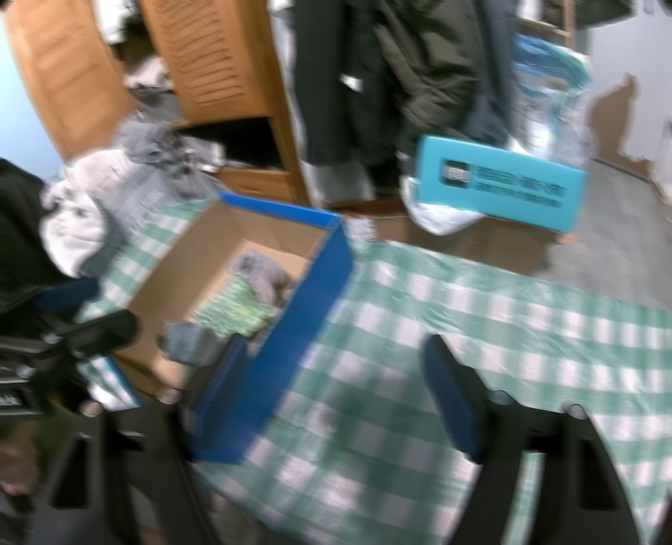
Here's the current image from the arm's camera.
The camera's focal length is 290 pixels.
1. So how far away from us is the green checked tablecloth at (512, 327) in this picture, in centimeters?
Roughly 32.8 cm from the viewpoint.
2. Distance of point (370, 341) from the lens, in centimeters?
Approximately 34.7 cm.
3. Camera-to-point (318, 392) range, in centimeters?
Roughly 31.1 cm from the viewpoint.
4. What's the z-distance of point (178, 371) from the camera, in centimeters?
37.0 cm from the camera.
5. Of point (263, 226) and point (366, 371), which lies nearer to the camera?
The nearer one is point (366, 371).
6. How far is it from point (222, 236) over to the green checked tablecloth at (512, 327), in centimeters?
Around 46.2 cm, point to point.
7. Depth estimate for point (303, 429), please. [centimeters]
Roughly 28.8 cm from the viewpoint.
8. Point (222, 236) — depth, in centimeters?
The depth is 45.9 cm.
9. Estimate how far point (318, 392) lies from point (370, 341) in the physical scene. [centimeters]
8.9 cm
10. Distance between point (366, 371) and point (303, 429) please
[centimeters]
About 10.0 cm.
